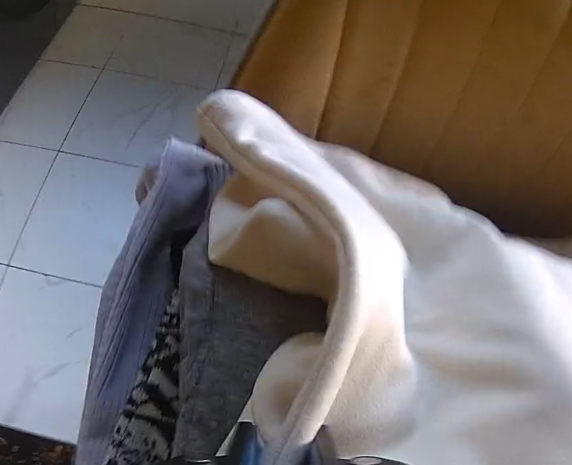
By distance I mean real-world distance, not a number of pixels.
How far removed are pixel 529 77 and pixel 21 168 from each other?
1.006 m

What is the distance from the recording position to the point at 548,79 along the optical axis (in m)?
0.328

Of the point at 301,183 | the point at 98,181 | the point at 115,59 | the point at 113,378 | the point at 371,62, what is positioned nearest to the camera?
the point at 301,183

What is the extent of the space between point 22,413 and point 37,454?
0.252 ft

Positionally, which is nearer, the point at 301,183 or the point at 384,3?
the point at 301,183

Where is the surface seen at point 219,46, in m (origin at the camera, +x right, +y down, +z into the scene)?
(-0.185, -0.534, 1.394)

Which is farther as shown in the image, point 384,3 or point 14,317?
point 14,317

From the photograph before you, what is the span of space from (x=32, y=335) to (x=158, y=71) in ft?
2.493

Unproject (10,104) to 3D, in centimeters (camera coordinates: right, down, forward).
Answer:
(-65.5, -33.2, 109.2)

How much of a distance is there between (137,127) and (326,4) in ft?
3.052

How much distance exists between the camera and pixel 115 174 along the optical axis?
106.3 cm

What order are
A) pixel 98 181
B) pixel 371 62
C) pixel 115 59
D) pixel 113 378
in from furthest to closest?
pixel 115 59 → pixel 98 181 → pixel 371 62 → pixel 113 378

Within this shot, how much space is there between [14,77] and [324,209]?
1190 mm

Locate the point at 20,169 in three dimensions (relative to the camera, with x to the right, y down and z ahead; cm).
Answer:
(-56.9, -15.3, 100.5)

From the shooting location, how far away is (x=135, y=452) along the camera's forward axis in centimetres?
18.4

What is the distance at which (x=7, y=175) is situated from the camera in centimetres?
98.9

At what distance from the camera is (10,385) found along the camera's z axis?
0.766m

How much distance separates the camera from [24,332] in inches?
32.43

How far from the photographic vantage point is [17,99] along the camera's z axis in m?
1.103

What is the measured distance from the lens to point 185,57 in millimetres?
1335

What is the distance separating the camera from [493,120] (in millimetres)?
349

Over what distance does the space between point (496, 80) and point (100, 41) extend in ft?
4.033

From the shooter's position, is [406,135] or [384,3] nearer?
[384,3]
